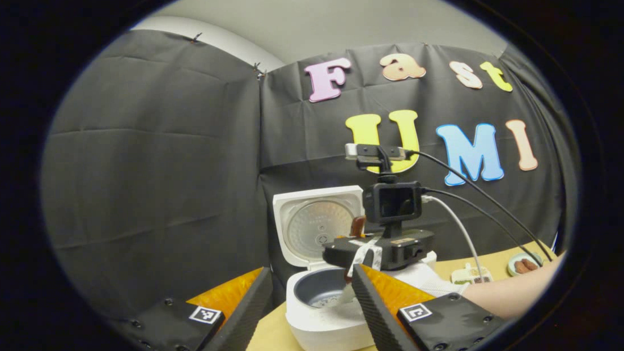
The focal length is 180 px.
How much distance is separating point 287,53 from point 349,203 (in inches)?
115.04

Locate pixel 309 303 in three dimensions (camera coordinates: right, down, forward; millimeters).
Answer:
(-5, 423, 407)

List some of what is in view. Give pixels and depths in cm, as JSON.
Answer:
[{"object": "pot", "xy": [321, 290], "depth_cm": 45.0}]

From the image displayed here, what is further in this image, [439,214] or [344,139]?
[344,139]

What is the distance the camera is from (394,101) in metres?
0.80

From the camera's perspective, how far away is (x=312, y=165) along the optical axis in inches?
36.13

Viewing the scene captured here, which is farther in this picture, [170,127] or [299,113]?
[299,113]

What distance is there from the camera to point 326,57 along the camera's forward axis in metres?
0.98

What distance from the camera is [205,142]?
72.9cm

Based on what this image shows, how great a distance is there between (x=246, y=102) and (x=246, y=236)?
875 millimetres

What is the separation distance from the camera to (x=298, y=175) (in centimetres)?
94.3

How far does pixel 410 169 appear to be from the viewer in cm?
74.2

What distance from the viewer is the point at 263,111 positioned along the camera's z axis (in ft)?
3.51

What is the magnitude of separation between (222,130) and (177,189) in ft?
1.33

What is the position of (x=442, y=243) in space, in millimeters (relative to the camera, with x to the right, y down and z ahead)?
(621, 350, 634)

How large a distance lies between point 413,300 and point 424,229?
0.79 m

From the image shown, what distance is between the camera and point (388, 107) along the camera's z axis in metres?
0.81

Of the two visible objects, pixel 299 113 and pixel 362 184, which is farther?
pixel 299 113
